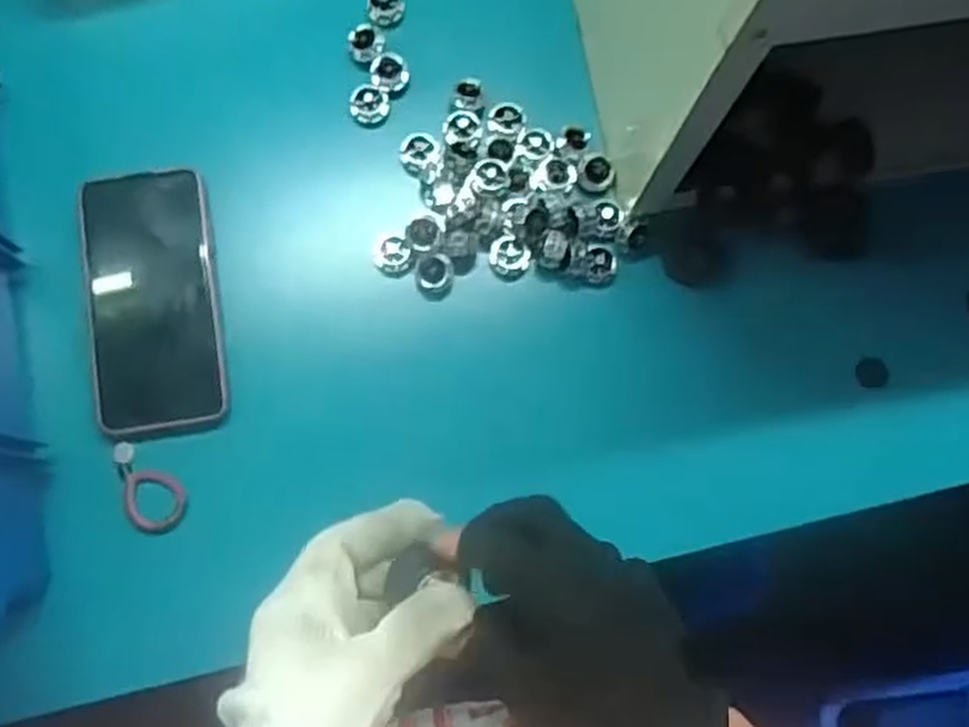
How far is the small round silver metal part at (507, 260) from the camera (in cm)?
54.4
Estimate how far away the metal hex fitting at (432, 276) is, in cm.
53.7
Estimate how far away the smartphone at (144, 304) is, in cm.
51.9
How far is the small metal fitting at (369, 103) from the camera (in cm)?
55.9
